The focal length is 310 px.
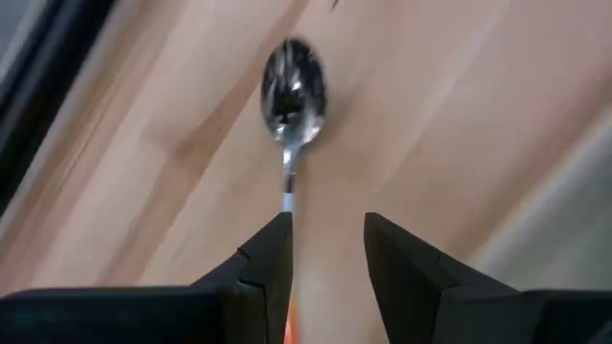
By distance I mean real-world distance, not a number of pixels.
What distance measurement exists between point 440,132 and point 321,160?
66 millimetres

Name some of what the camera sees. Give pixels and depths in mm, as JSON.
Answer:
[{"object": "spoon", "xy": [294, 91], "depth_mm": 157}]

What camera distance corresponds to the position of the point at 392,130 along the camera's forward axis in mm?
169

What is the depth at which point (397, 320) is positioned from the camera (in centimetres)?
7.9

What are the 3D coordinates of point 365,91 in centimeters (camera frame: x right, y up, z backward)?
(3.1, 4.5, -16.9)

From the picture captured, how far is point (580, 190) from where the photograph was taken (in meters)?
0.159

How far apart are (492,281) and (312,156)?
12.0 centimetres

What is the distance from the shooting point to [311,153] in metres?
0.174

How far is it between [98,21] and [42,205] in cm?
11.8

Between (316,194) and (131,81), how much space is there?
0.420 feet

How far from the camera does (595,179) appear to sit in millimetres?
158

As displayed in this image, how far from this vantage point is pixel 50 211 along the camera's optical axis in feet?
0.627

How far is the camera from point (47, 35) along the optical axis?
0.178 m

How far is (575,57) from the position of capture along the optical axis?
158mm

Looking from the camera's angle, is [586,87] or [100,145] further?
[100,145]

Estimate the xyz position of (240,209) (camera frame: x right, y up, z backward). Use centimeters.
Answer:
(-3.9, -2.0, -17.9)
